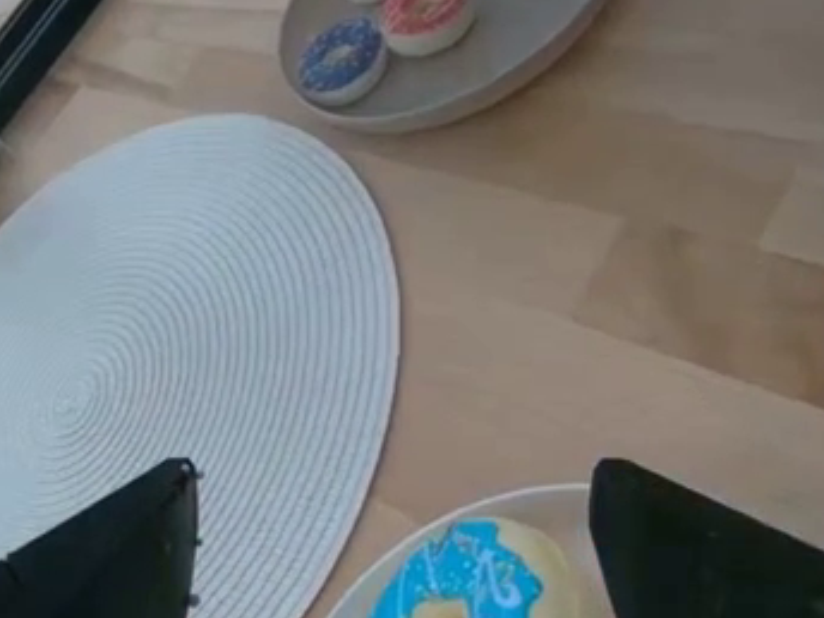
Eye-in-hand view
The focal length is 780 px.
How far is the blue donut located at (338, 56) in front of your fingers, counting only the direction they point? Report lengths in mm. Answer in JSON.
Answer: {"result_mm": 341}
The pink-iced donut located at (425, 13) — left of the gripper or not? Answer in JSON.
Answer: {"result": false}
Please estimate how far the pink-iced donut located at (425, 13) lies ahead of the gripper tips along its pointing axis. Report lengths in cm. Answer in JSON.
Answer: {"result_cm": 32.0}
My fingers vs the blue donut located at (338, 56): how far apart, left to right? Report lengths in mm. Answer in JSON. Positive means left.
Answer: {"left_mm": 13}
